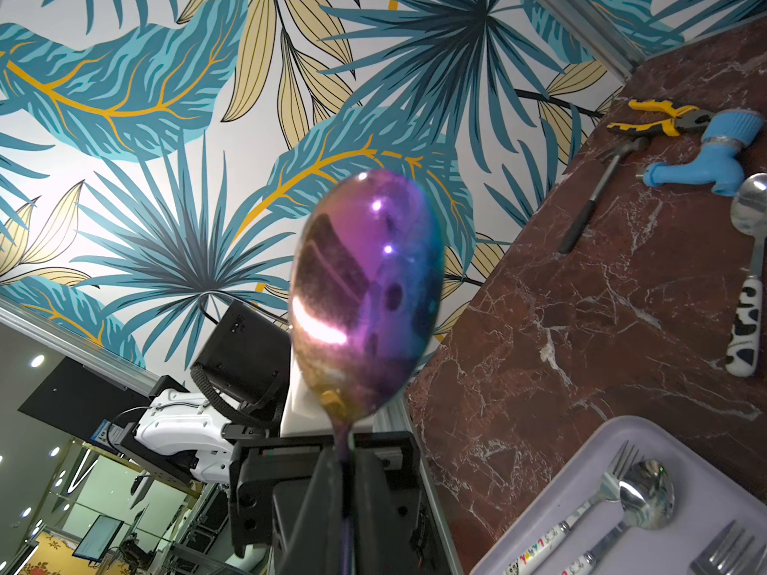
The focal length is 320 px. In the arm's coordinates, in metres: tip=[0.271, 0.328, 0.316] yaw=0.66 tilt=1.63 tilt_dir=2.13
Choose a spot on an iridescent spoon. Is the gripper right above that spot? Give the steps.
Iridescent spoon: pixel (345, 316)
Spot straight below the gripper: below the image
Offset right in the image ~ 0.037 m
Offset up in the image ~ -0.002 m
Image right, in the arm's axes = (cos(yaw), sin(yaw)) = (cos(0.66), sin(0.66)) = (0.790, 0.613)
Image up, in the arm's axes = (-sin(yaw), cos(yaw)) = (-0.613, 0.790)
Move = offset right * image right + offset up * image up = 0.037 * (0.790, 0.613) + (-0.002) * (-0.613, 0.790) = (0.030, 0.021) m
Goal = tip + move = (0.271, 0.328) + (0.030, 0.021) = (0.301, 0.349) m
Distance to move = sqrt(0.030**2 + 0.021**2) = 0.037 m
Lined up (within 0.02 m)? 0.037 >= 0.02, so no
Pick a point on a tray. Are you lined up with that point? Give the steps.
Tray: pixel (713, 501)
Spot straight below the gripper: below the image
Offset right in the image ~ 0.033 m
Offset up in the image ~ 0.102 m
Image right, in the arm's axes = (cos(yaw), sin(yaw)) = (cos(0.66), sin(0.66)) = (0.790, 0.613)
Image up, in the arm's axes = (-sin(yaw), cos(yaw)) = (-0.613, 0.790)
Move = offset right * image right + offset up * image up = 0.033 * (0.790, 0.613) + 0.102 * (-0.613, 0.790) = (-0.036, 0.101) m
Goal = tip + move = (0.271, 0.328) + (-0.036, 0.101) = (0.235, 0.429) m
Distance to move = sqrt((-0.036)**2 + 0.101**2) = 0.107 m
Lined up (within 0.02 m)? 0.107 >= 0.02, so no
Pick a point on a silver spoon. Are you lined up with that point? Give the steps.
Silver spoon: pixel (645, 486)
Spot straight below the gripper: below the image
Offset right in the image ~ 0.009 m
Offset up in the image ~ 0.122 m
Image right, in the arm's axes = (cos(yaw), sin(yaw)) = (cos(0.66), sin(0.66)) = (0.790, 0.613)
Image up, in the arm's axes = (-sin(yaw), cos(yaw)) = (-0.613, 0.790)
Move = offset right * image right + offset up * image up = 0.009 * (0.790, 0.613) + 0.122 * (-0.613, 0.790) = (-0.068, 0.102) m
Goal = tip + move = (0.271, 0.328) + (-0.068, 0.102) = (0.203, 0.430) m
Distance to move = sqrt((-0.068)**2 + 0.102**2) = 0.123 m
Lined up (within 0.02 m)? 0.123 >= 0.02, so no
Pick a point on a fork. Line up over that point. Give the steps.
Fork: pixel (537, 552)
Spot straight below the gripper: below the image
Offset right in the image ~ -0.108 m
Offset up in the image ~ 0.140 m
Image right, in the arm's axes = (cos(yaw), sin(yaw)) = (cos(0.66), sin(0.66)) = (0.790, 0.613)
Image up, in the arm's axes = (-sin(yaw), cos(yaw)) = (-0.613, 0.790)
Move = offset right * image right + offset up * image up = -0.108 * (0.790, 0.613) + 0.140 * (-0.613, 0.790) = (-0.171, 0.044) m
Goal = tip + move = (0.271, 0.328) + (-0.171, 0.044) = (0.100, 0.372) m
Distance to move = sqrt((-0.171)**2 + 0.044**2) = 0.177 m
Already lined up (within 0.02 m)? 0.177 >= 0.02, so no
